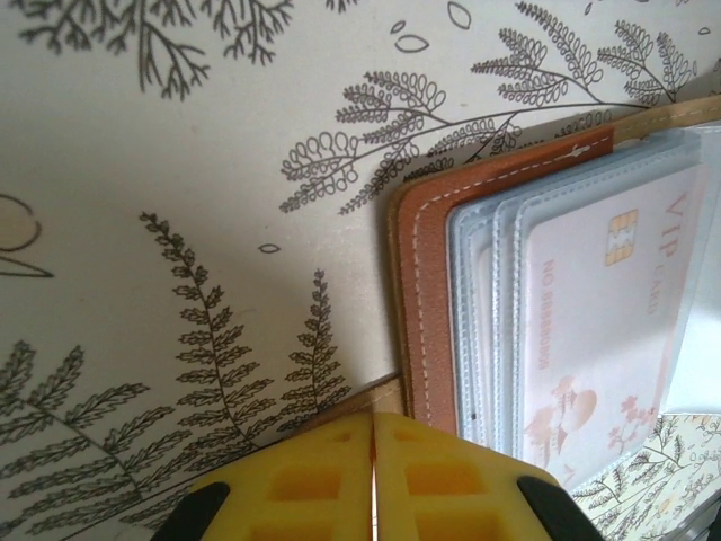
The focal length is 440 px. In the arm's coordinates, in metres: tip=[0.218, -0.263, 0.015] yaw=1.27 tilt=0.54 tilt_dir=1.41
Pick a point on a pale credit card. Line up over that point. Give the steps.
Pale credit card: pixel (606, 264)
Where the gripper would land: (367, 425)
Offset right in the image ≈ 0.051 m
Offset up in the image ≈ 0.032 m
Image right, in the arm's axes = (cos(yaw), sin(yaw)) = (cos(1.27), sin(1.27)) = (0.296, 0.955)
Image up, in the arm's axes = (-sin(yaw), cos(yaw)) = (-0.955, 0.296)
Move = offset right * image right + offset up * image up = 0.051 * (0.296, 0.955) + 0.032 * (-0.955, 0.296) = (-0.015, 0.058) m
Target = tip + move = (0.218, -0.263) + (-0.015, 0.058) = (0.203, -0.205) m
Distance to move = sqrt((-0.015)^2 + 0.058^2) = 0.060 m
Lined up to begin with (within 0.02 m)? 0.060 >= 0.02, so no
